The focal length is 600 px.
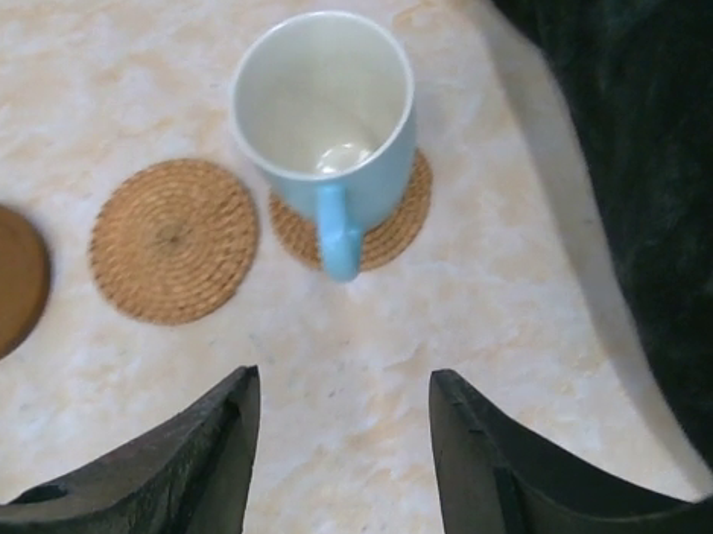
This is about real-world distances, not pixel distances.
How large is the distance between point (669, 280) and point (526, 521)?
0.726 feet

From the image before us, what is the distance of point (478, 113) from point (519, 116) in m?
0.025

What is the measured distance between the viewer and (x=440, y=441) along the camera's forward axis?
0.414 feet

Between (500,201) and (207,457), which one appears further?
(500,201)

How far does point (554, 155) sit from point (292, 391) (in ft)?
0.678

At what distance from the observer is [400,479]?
312mm

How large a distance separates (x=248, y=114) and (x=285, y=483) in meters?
0.193

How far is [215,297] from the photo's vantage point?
352mm

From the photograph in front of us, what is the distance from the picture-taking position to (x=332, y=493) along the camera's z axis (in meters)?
0.315

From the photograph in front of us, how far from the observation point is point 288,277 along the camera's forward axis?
0.355 metres

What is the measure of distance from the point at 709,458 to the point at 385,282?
18.5cm

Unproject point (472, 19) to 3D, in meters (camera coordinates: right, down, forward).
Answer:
(0.075, -0.160, 0.392)

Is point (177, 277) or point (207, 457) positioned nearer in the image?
point (207, 457)

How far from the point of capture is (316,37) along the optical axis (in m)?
0.281

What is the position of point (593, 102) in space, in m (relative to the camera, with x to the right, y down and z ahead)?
(0.113, -0.078, 0.285)

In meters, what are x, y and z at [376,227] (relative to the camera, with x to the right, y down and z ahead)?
(0.012, -0.023, 0.352)

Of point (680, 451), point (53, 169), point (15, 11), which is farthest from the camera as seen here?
point (15, 11)

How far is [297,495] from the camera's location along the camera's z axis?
317mm

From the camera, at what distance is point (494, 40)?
0.385m

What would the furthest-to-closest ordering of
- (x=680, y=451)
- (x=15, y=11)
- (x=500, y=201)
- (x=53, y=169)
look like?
(x=15, y=11) > (x=53, y=169) > (x=500, y=201) > (x=680, y=451)

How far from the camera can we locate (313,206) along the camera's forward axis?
10.91 inches

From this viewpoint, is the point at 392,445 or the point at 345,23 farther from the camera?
the point at 392,445

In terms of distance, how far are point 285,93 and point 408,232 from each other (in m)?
0.105
